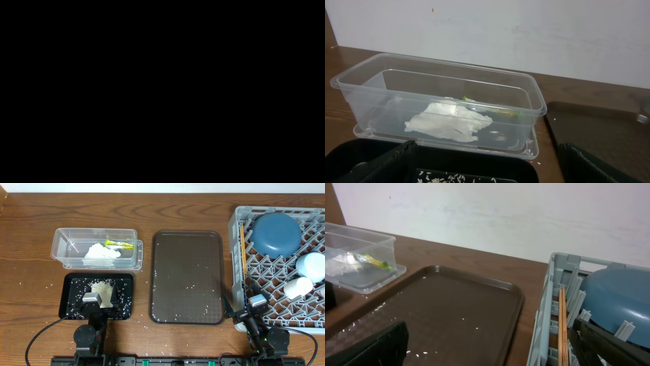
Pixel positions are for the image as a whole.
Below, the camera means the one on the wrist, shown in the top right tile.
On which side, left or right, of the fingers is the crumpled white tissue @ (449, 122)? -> Confirmed: left.
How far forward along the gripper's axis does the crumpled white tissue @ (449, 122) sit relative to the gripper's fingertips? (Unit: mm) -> 146 millimeters in the pointing direction.
